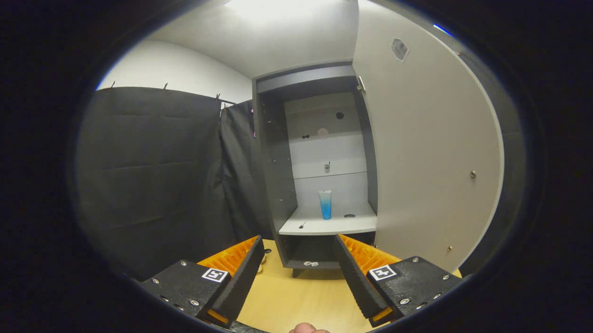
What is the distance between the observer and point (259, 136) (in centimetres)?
46.9

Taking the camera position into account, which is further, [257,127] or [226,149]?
[226,149]

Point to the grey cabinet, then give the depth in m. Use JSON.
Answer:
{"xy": [274, 161], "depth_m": 0.554}

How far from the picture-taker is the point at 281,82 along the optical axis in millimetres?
492

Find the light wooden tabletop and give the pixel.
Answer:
(297, 298)

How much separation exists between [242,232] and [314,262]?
79.5 cm

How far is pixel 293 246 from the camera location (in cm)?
57.9

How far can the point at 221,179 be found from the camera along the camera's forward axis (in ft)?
3.680

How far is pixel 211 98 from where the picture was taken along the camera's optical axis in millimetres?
1190

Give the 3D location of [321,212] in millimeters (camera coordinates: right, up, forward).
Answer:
(104, -226, 624)

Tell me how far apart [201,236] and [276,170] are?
2.811ft

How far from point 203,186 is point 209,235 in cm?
41.7

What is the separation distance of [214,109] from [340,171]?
1.292 m

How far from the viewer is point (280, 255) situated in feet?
1.546

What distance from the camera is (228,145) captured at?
118.5cm

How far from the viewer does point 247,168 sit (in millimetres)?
1149

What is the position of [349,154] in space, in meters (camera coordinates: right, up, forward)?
(0.242, 0.067, 0.678)

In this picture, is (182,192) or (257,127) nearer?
(257,127)

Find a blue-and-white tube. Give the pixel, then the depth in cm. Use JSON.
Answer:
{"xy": [325, 204], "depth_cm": 55.4}

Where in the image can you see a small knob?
[472,174]
